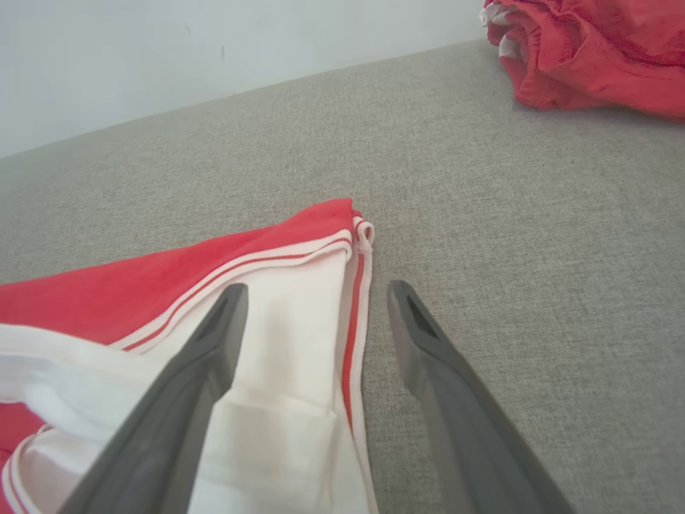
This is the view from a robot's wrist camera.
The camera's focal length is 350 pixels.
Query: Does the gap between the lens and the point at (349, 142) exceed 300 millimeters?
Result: no
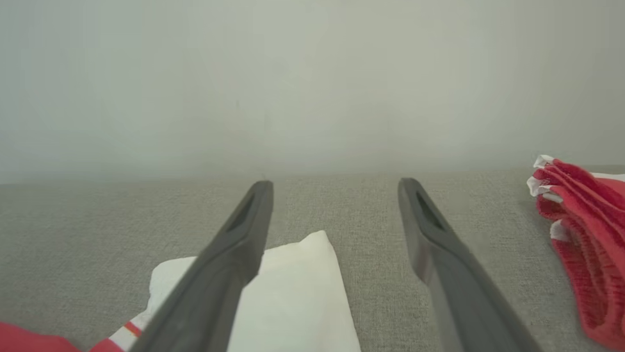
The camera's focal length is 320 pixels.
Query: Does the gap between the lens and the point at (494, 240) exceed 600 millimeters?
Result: no
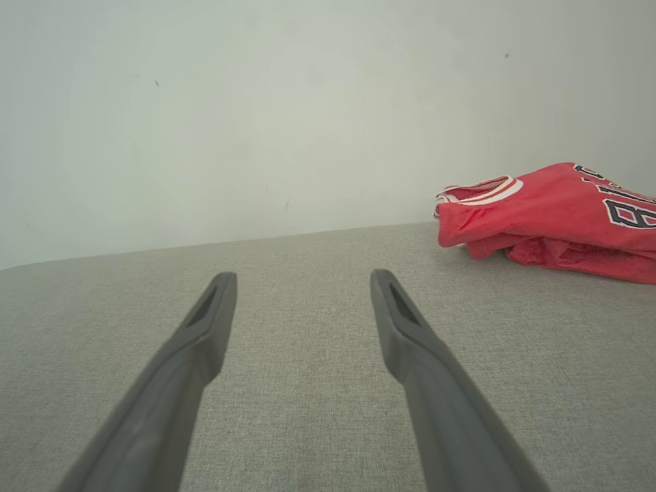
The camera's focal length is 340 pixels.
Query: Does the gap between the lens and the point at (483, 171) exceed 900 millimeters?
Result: no
